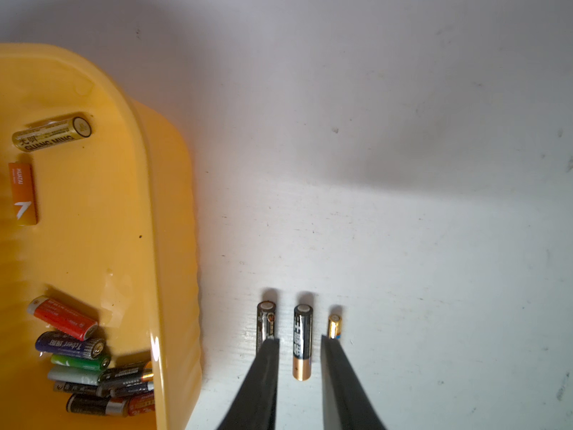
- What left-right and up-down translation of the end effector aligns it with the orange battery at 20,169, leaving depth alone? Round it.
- 8 inches left, 1 inch up
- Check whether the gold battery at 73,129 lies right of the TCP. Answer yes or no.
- no
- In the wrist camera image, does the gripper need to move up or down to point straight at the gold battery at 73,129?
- up
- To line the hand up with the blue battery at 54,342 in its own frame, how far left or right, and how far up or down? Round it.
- 7 inches left; 3 inches down
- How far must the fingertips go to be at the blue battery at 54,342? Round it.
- approximately 8 inches
